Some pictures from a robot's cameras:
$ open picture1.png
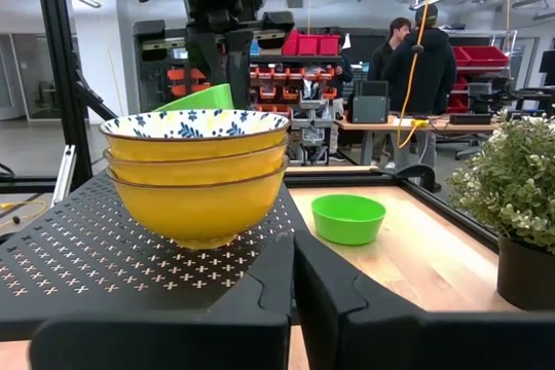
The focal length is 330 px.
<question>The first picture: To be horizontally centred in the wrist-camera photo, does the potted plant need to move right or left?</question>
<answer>left</answer>
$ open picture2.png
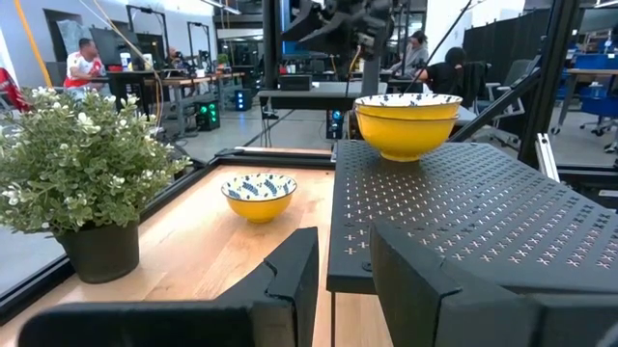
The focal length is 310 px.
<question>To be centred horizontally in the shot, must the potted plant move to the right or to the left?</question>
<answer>right</answer>
